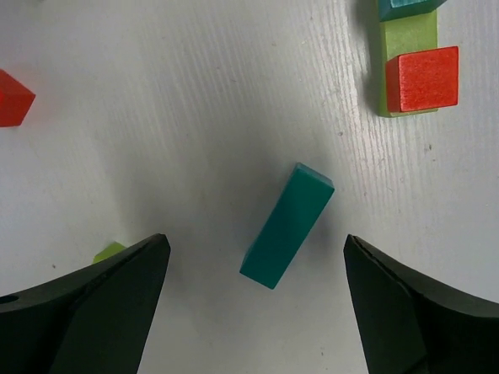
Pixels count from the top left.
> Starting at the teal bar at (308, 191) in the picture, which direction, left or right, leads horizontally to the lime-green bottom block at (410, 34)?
right
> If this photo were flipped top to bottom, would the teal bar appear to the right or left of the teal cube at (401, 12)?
left
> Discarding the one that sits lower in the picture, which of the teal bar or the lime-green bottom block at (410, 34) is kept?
the lime-green bottom block
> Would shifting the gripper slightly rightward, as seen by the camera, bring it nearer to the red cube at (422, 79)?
yes
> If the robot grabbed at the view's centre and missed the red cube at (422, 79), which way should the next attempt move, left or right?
right
